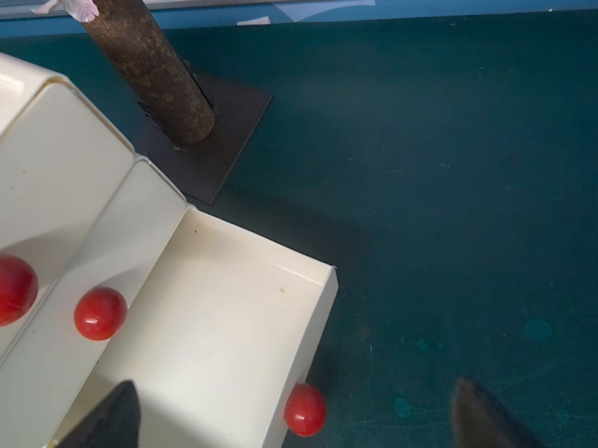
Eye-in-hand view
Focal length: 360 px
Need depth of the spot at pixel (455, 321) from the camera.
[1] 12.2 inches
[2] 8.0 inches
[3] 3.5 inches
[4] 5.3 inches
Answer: [1]
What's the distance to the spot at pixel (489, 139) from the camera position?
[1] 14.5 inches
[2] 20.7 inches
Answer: [1]
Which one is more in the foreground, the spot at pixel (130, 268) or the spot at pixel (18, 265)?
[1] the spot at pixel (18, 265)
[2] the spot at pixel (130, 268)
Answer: [1]
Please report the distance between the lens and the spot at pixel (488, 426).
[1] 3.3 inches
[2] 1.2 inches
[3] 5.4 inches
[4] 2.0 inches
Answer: [1]
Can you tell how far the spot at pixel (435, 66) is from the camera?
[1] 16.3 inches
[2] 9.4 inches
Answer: [1]
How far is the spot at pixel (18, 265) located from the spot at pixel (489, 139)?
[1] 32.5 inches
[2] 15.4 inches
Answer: [2]
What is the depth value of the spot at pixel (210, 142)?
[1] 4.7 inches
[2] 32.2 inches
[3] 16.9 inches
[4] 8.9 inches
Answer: [3]
